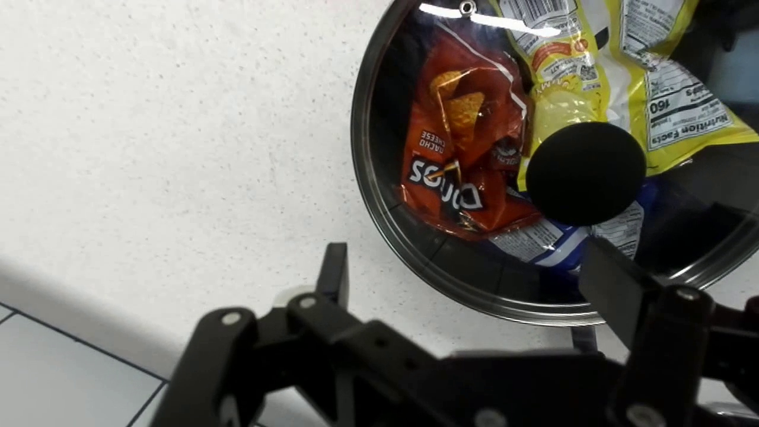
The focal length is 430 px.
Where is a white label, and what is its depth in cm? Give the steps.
Pixel: (686, 113)
Edges: (666, 59), (691, 137)
Size in pixels = √((691 - 666)² + (137 - 59)²) = 82 px
Actual size ≈ 4.7 cm
Depth = focal length · actual size / size in pixels = 430 · 4.7 / 82 = 24.6 cm
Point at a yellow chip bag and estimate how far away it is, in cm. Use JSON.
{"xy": [594, 45], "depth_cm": 25.1}
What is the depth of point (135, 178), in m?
0.426
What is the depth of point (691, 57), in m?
0.291
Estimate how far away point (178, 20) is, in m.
0.352
